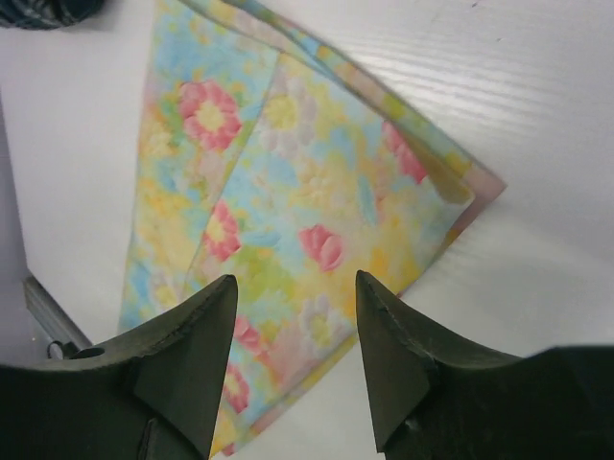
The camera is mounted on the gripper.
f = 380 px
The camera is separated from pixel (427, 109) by 18.2 centimetres.
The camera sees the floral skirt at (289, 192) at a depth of 23.7 centimetres.
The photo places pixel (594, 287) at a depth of 15.7 centimetres.
